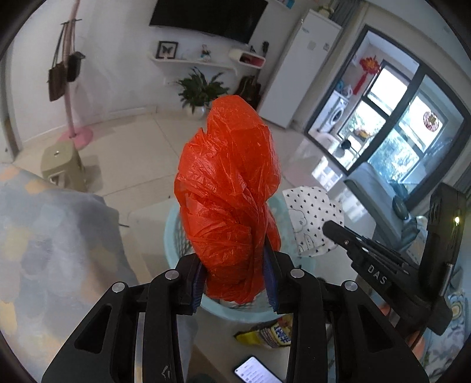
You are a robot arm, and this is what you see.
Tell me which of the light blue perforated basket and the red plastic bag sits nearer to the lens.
the red plastic bag

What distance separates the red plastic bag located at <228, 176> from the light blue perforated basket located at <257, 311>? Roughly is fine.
19 centimeters

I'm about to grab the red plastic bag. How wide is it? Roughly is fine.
5 centimeters

